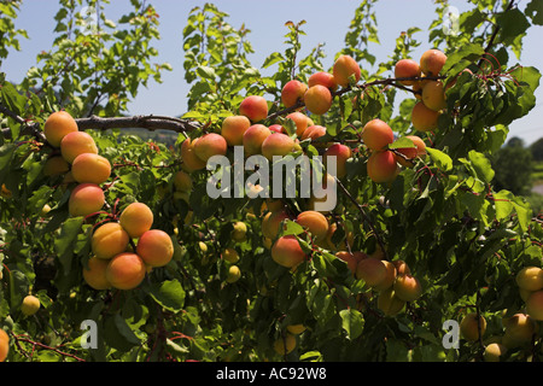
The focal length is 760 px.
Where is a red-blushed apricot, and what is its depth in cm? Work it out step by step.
Position in the image: (126, 270)
Edge pixels: (107, 279), (144, 263)
Apparent size = sqrt((144 - 107)^2 + (279 - 263)^2) = 40 px
Real size: about 4.7 cm
Distance = focal length * real size / apparent size = 760 * 4.7 / 40 = 89.3 cm
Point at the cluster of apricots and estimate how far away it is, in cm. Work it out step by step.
Position in the image: (123, 252)
Edge pixels: (89, 285), (152, 223)
Apparent size = sqrt((152 - 89)^2 + (285 - 223)^2) = 88 px
Real size: about 10.9 cm
Distance = focal length * real size / apparent size = 760 * 10.9 / 88 = 94.1 cm
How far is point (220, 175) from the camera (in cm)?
104.3
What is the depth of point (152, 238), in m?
0.940
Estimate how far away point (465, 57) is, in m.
1.093
